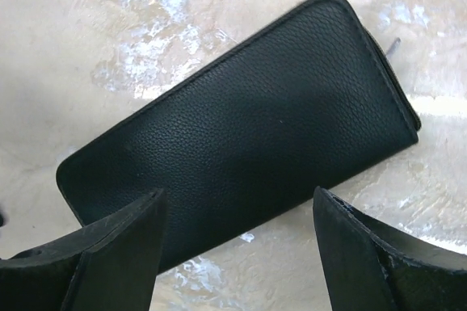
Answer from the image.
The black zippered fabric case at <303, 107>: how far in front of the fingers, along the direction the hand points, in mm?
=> 55 millimetres
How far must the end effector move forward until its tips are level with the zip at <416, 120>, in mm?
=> 47 millimetres
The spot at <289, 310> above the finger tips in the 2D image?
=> no
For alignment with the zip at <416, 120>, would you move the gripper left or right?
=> right
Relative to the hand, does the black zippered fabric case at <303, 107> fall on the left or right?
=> right
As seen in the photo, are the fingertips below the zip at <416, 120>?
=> yes
